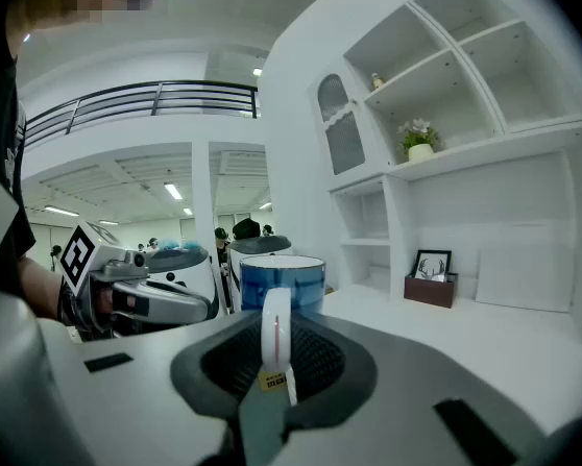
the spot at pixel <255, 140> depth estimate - 200.5cm
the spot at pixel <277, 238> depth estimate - 131.2cm
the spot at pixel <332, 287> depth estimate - 110.1cm
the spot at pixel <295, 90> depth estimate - 125.7cm
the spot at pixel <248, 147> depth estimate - 205.6cm
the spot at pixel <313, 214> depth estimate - 128.8cm
